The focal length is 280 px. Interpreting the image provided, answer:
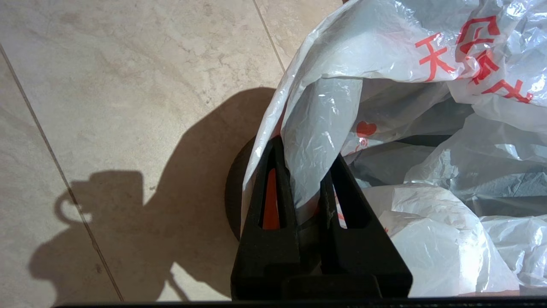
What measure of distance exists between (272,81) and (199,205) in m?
0.203

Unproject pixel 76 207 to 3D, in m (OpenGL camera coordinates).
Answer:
(-0.214, -0.056, -0.303)

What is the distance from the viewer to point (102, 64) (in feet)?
1.079

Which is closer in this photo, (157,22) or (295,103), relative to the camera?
(295,103)

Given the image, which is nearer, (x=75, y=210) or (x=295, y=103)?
(x=295, y=103)

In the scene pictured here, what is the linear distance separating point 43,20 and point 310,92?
0.363 meters

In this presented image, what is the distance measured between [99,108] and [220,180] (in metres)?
0.164

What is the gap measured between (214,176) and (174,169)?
0.050m

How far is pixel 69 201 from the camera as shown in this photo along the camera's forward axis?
0.989ft

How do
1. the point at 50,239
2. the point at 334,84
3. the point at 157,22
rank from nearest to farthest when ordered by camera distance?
the point at 334,84 < the point at 50,239 < the point at 157,22

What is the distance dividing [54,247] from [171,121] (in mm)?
182

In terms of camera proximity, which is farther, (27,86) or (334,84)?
(27,86)

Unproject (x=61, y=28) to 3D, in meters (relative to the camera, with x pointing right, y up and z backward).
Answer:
(-0.242, 0.147, -0.318)

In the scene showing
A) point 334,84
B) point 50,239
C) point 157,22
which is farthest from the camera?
point 157,22

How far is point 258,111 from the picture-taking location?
395mm

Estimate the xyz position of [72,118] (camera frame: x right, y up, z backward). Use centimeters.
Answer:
(-22.5, 4.2, -31.1)

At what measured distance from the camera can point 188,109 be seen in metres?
0.360

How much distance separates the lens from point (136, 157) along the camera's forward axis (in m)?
0.331

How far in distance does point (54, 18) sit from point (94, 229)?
244 millimetres

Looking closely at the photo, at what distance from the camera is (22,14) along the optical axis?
0.307 m

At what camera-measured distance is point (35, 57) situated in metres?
0.305

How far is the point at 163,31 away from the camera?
36.0 centimetres

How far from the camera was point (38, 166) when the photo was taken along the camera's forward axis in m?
0.295
